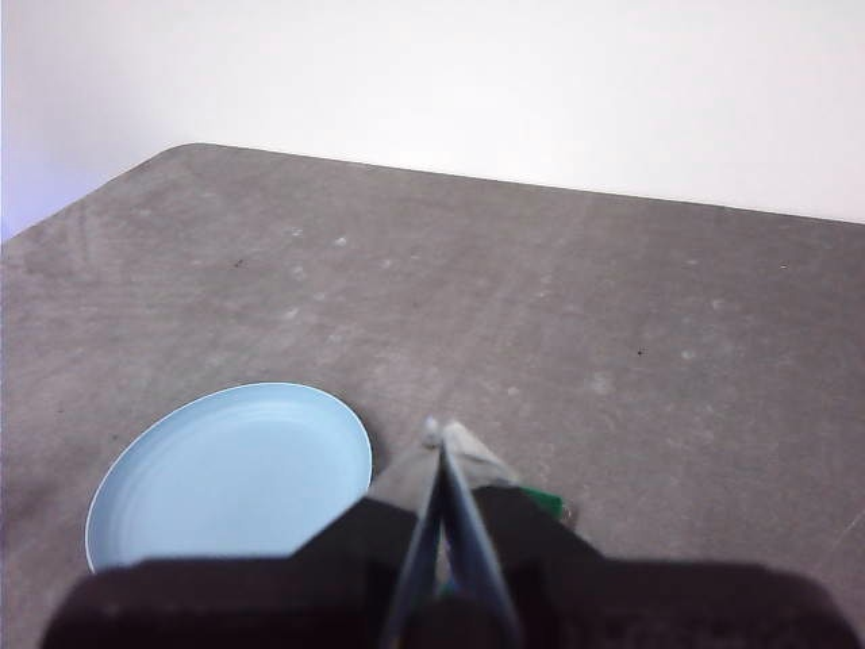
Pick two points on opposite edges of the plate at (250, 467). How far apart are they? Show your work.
True span ≈ 19.4 cm
Edge pixels: (100, 484), (371, 460)
Span in the image = √((371 - 100)² + (484 - 460)²) = 272 px
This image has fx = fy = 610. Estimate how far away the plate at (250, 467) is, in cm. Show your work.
Distance = focal length · true span / span in the image = 610 · 19.4 / 272 = 43.5 cm
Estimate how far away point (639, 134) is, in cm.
73.0
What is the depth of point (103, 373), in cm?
58.8
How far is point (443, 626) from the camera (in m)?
0.074
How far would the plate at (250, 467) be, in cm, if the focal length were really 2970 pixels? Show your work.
Distance = focal length · true span / span in the image = 2970 · 19.4 / 272 = 211.8 cm
